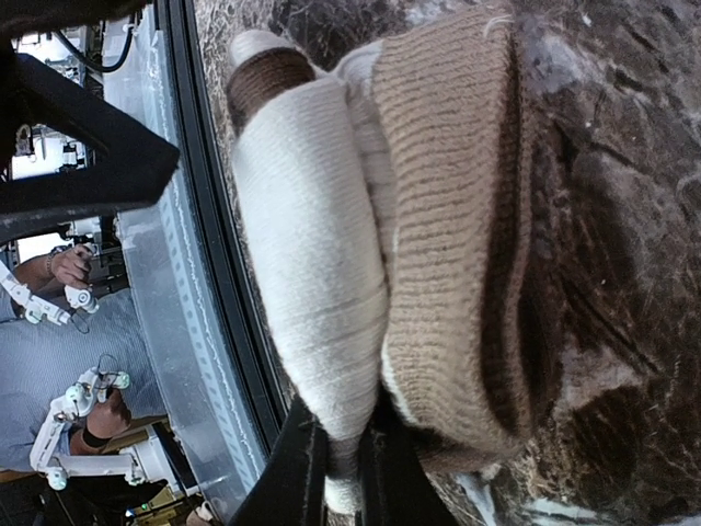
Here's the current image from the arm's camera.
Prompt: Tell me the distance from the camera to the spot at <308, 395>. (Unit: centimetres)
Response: 6.7 cm

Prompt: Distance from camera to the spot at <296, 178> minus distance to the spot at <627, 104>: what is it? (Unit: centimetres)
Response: 2.5 cm

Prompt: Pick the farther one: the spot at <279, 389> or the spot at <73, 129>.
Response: the spot at <279, 389>

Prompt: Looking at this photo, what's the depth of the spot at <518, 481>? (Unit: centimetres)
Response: 6.7 cm

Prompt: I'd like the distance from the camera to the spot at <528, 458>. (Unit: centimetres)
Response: 6.5 cm

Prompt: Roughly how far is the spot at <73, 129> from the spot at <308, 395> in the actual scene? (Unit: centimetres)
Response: 7.8 cm

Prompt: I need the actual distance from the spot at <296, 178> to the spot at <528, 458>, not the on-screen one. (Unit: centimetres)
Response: 7.3 cm

